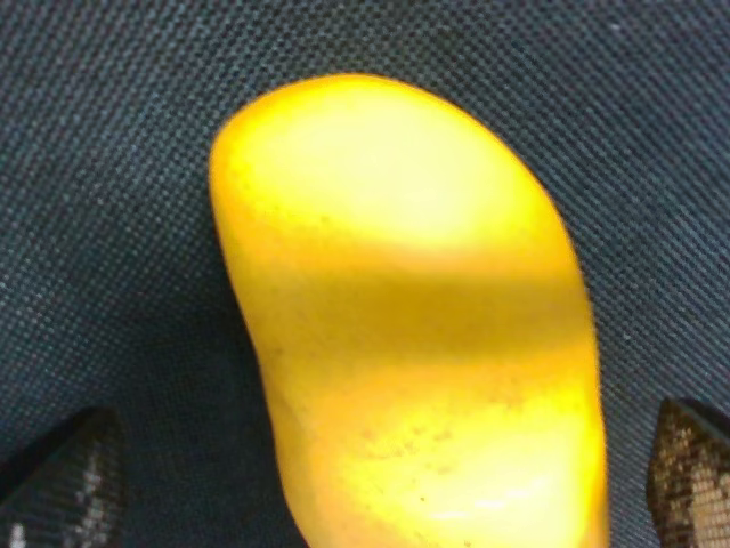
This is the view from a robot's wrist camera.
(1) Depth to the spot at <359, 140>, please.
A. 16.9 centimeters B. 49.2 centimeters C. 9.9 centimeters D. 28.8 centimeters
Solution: C
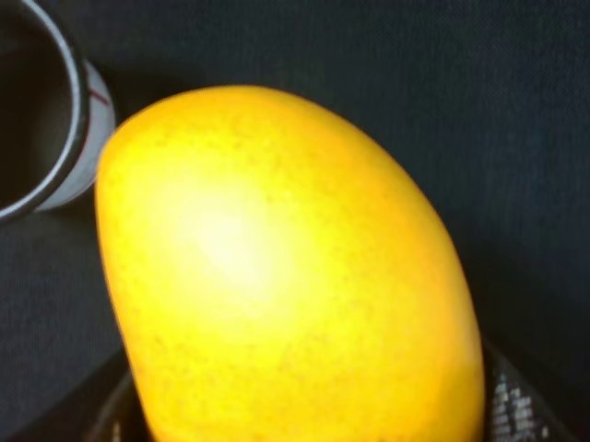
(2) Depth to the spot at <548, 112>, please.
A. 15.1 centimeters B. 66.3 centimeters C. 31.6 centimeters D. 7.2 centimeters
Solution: C
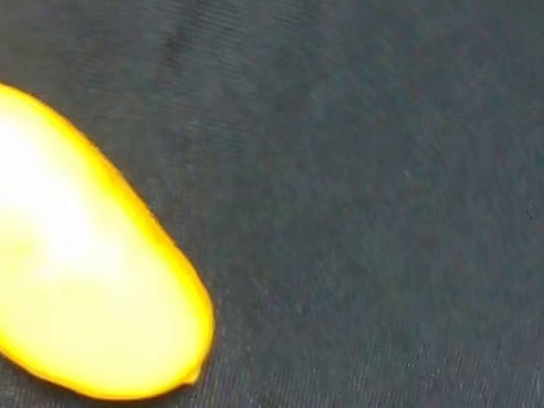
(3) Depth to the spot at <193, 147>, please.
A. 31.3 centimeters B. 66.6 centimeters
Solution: A
